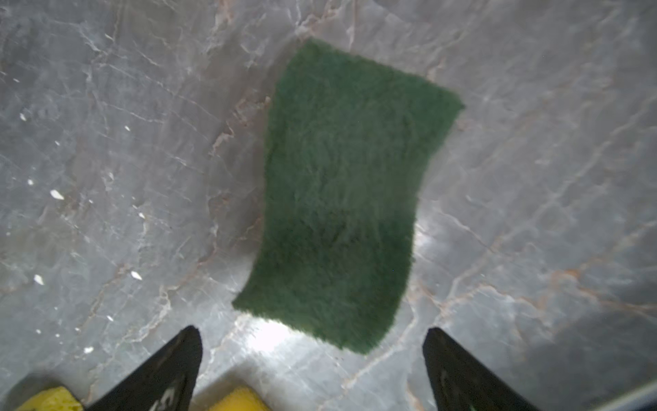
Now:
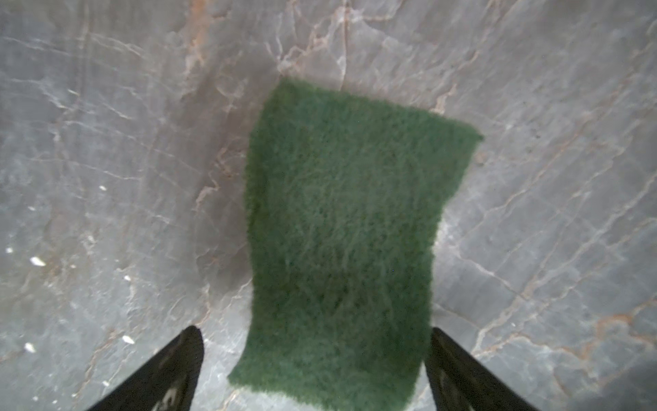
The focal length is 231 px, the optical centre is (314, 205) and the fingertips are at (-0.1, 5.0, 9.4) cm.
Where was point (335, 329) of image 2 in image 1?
[331, 260]
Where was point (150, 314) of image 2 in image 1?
[160, 251]
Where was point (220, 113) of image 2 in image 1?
[241, 68]
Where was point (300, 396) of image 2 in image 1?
[295, 324]
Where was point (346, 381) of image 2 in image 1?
[336, 311]
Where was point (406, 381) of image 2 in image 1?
[387, 312]
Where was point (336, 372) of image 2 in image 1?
[329, 301]
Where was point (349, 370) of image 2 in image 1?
[340, 300]
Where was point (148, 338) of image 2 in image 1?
[155, 274]
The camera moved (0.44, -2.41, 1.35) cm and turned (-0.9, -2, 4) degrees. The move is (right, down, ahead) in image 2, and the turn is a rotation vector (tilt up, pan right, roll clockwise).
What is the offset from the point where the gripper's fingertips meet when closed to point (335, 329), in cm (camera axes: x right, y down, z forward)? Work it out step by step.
In image 1: (331, 260)
Lens distortion: small
With the camera's turn undone = (331, 260) rotated by (0.9, 2, -4) degrees = (343, 255)
Disparity in y = 255 - 329 = -74 px
Pixels from centre = 255 - 205 = 50 px
Depth = (focal length × move down - pixels from centre × move ahead) / disparity = (231 × (-2.41) - 50 × 1.35) / (-74) = (-556.71 - 67.5) / (-74) = -624.21 / (-74) = 8.4 cm
Right of the camera ≈ 0.8 cm
Down from the camera ≈ 4.2 cm
From the fingertips = (right, down, depth) - fingertips = (0.8, 4.2, 8.4) - (-0.1, 5.0, 9.4) = (0.9, -0.8, -1.0) cm
Between the fingers? maybe
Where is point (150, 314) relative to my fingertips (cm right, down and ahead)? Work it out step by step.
In image 1: (160, 251)
Lens distortion: small
With the camera's turn undone = (160, 251) rotated by (0.9, 2, -4) degrees = (175, 256)
Disparity in y = 256 - 314 = -58 px
Pixels from centre = 256 - 205 = 51 px
Depth = (focal length × move down - pixels from centre × move ahead) / disparity = (231 × (-2.41) - 51 × 1.35) / (-58) = (-556.71 - 68.85) / (-58) = -625.56 / (-58) = 10.8 cm
Right of the camera ≈ -7.6 cm
Down from the camera ≈ 4.8 cm
From the fingertips = (right, down, depth) - fingertips = (-7.6, 4.8, 10.8) - (-0.1, 5.0, 9.4) = (-7.5, -0.2, 1.4) cm
Between the fingers? no
